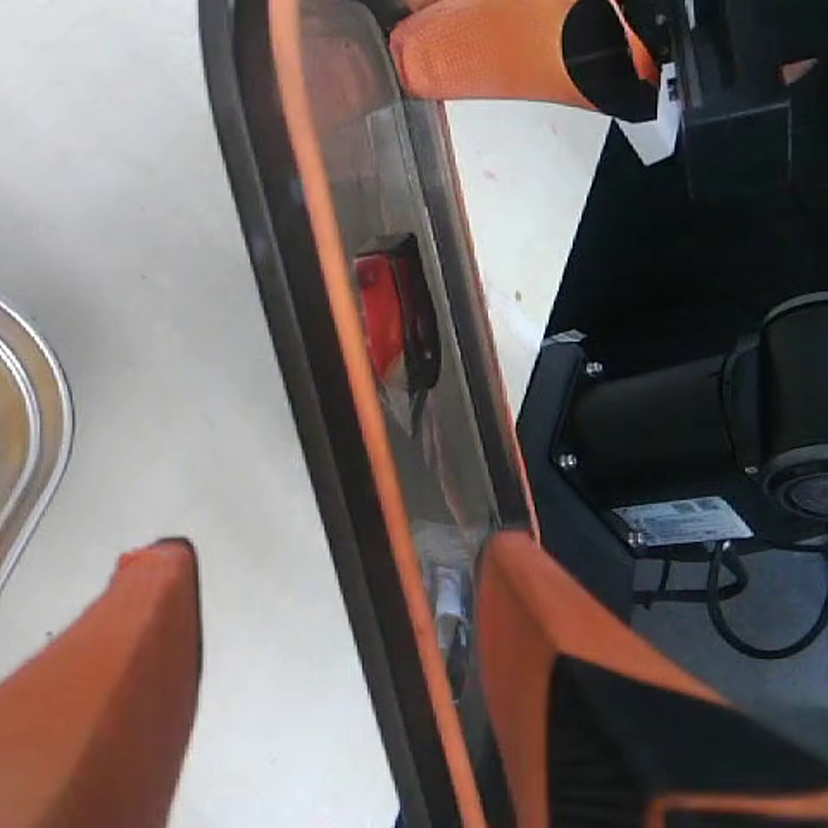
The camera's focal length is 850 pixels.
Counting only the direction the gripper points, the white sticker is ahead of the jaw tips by 30.1 cm.
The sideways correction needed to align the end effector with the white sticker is 18.0 cm right.
